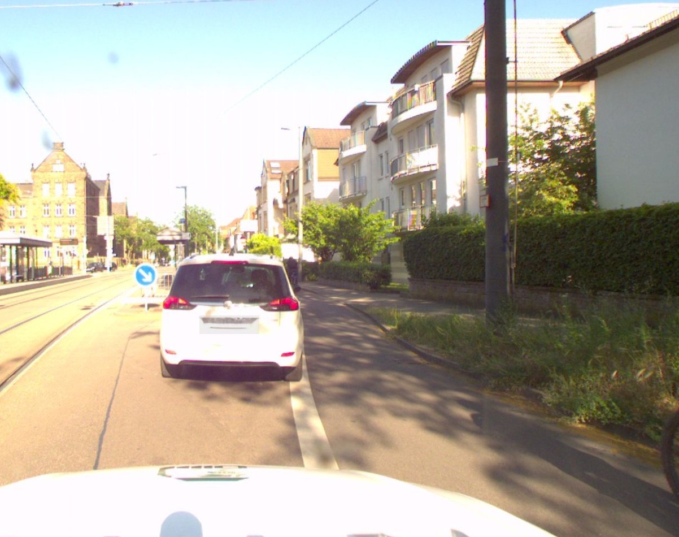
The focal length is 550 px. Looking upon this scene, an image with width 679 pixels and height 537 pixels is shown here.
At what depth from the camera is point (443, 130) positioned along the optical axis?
26.9 m

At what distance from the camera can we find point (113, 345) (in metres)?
9.26

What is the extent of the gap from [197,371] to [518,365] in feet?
12.3

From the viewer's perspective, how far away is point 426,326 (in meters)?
11.0

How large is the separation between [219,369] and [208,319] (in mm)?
860

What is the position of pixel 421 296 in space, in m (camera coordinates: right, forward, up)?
(2.47, 19.69, -0.91)

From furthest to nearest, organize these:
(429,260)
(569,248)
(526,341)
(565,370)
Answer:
(429,260), (569,248), (526,341), (565,370)

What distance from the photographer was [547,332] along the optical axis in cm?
823

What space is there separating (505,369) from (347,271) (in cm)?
1969

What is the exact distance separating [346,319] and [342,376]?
7049mm

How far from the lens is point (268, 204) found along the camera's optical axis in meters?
67.1

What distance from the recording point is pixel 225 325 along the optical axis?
20.9 feet

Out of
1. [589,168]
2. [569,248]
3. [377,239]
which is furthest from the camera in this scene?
[377,239]

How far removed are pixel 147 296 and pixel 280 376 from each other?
462 inches

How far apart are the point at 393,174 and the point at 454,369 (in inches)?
980

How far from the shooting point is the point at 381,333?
40.0ft

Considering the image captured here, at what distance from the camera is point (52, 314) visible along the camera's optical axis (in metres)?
14.7

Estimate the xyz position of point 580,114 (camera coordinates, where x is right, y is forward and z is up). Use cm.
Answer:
(803, 2205, 536)

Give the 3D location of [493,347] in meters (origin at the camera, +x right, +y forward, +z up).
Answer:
(1.98, 8.37, -1.06)

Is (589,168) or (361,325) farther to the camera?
(589,168)

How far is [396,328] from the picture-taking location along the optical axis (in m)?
11.8

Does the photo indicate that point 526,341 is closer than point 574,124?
Yes
